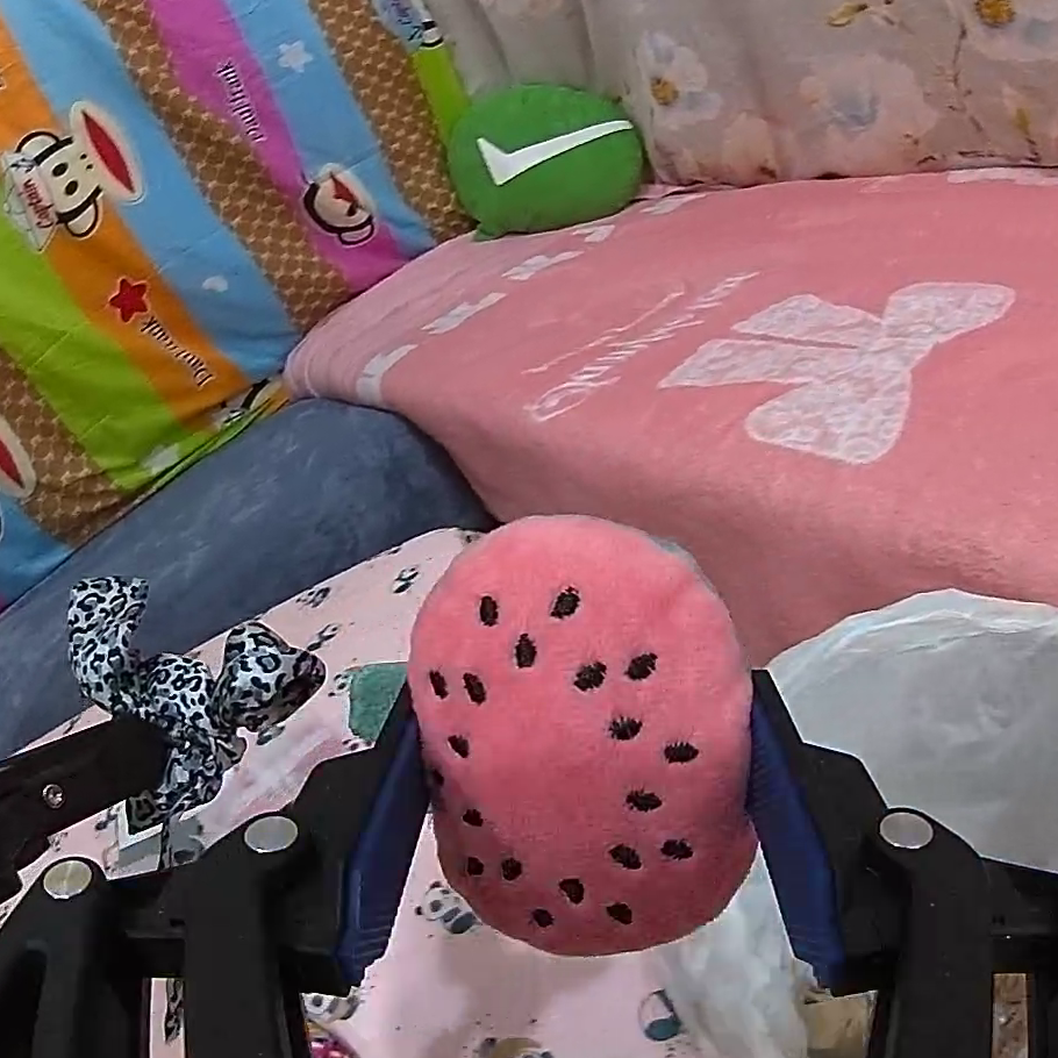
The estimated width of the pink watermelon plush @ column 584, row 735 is 4.9 cm.
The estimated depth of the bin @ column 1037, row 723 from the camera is 32.1 cm.
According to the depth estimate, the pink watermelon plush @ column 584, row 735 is 9.9 cm from the camera.
